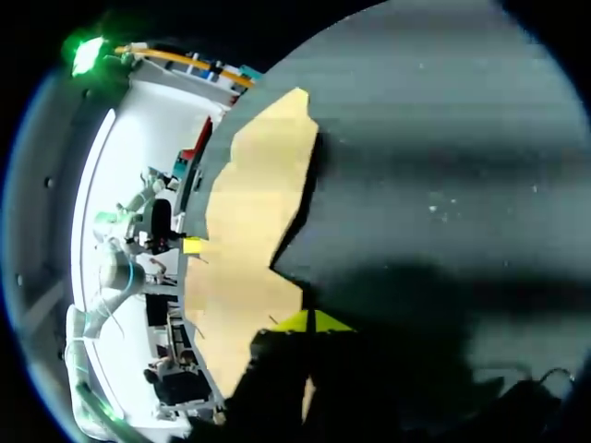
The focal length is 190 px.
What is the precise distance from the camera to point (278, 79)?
0.789 feet

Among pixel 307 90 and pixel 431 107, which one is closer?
pixel 431 107

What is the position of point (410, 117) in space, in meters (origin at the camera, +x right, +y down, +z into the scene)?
(0.056, -0.065, 0.080)

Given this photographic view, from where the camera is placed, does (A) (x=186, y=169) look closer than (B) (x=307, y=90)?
No

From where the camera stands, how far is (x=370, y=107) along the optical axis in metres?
0.101

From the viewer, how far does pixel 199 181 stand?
1.676 feet

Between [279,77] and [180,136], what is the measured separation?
10.584ft

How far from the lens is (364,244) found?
93 mm

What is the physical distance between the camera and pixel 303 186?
12.8 cm

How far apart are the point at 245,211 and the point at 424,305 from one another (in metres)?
0.182

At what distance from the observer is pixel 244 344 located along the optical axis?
16.2cm

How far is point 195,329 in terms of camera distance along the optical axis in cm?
33.4

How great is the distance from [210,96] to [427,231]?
3.728m

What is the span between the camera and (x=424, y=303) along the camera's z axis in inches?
2.60

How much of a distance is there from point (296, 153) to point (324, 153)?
1.10 inches

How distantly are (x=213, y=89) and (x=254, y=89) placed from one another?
3378 millimetres

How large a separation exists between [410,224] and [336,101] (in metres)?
0.116

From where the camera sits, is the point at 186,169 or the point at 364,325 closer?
the point at 364,325

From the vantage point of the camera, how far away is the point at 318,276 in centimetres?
11.1

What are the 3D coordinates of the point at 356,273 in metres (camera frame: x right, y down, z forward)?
(0.024, 0.018, 0.093)

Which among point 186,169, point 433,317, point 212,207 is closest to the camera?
point 433,317

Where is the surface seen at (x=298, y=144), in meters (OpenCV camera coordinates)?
(-0.008, -0.074, 0.142)

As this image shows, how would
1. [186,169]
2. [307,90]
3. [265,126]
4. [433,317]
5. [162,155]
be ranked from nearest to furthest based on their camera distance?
[433,317] → [307,90] → [265,126] → [186,169] → [162,155]
